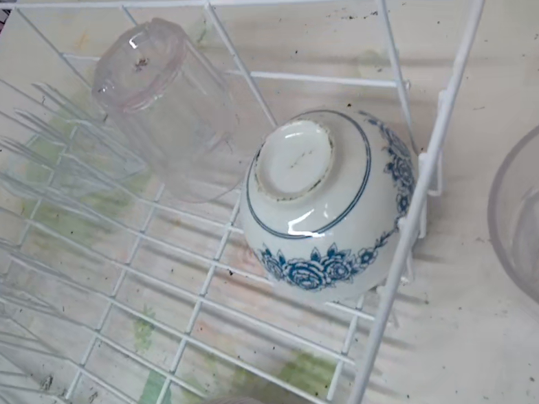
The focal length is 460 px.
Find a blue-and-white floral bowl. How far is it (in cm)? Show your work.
Location: (329, 181)
Edges: (295, 297), (350, 115)
Span in the image = sqrt((350 - 295)**2 + (297 - 115)**2) = 190 px
Actual span ~ 10.0 cm
Distance = focal length * actual span / span in the image = 460 * 10.0 / 190 = 24.2 cm
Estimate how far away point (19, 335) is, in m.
0.422
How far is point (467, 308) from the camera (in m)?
0.262
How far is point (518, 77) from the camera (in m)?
0.296
